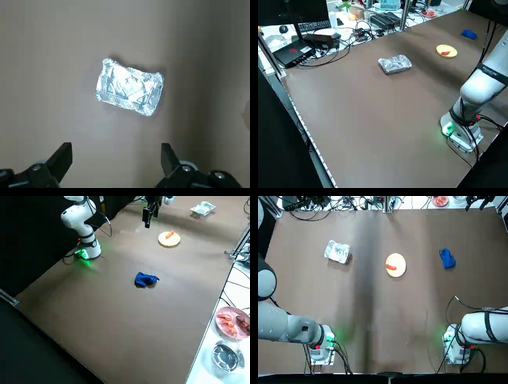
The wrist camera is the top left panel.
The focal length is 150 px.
Let me know the depth of the foil pan near (129, 87). Answer in centimeters. -> Approximately 56.3 cm.
I want to know how far point (189, 11) is from the foil pan near (129, 87). Answer in centimeters. -> Approximately 33.5 cm.
In this photo, does point (189, 11) lie less than 100 cm from the point the shot was taken from? Return a boolean. -> True
